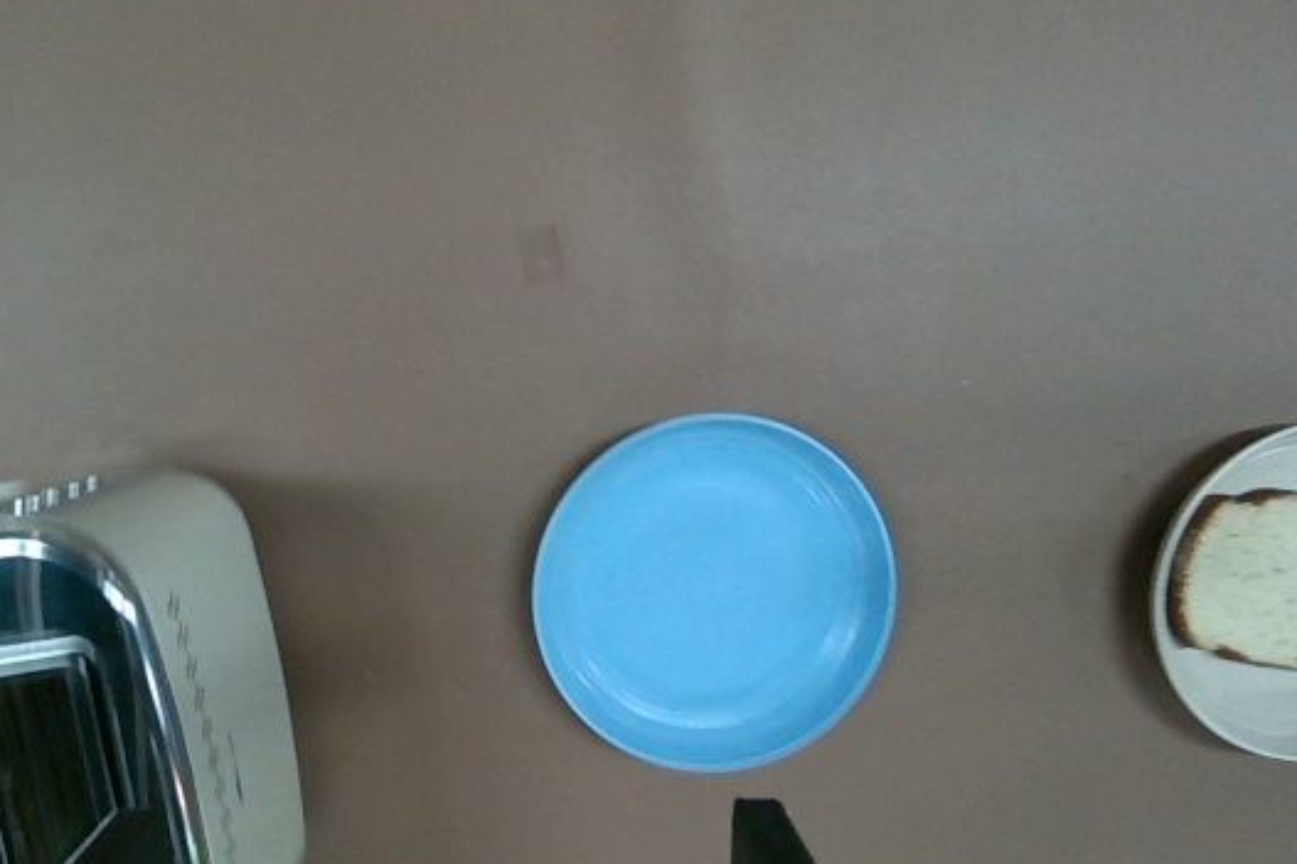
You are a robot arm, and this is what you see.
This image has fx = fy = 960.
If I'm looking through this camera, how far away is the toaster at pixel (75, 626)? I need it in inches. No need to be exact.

14 in.

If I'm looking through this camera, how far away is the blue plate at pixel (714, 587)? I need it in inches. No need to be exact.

21 in.

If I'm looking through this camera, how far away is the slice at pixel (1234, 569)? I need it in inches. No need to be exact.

21 in.

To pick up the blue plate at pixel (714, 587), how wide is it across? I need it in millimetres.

199 mm.

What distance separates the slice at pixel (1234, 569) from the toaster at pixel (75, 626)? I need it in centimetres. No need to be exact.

59 cm.

